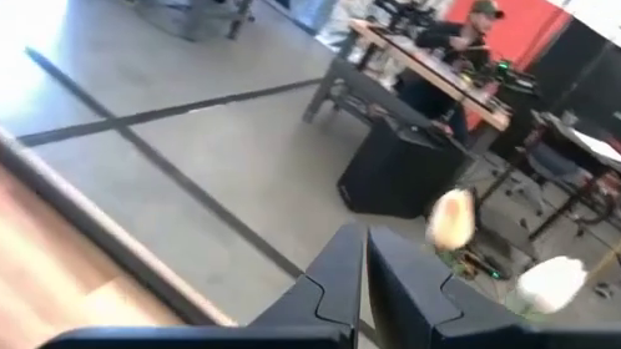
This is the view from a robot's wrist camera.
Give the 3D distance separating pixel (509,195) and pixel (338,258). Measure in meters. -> 4.07
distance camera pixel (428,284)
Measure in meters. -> 0.07
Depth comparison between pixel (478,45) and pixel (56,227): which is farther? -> pixel (478,45)
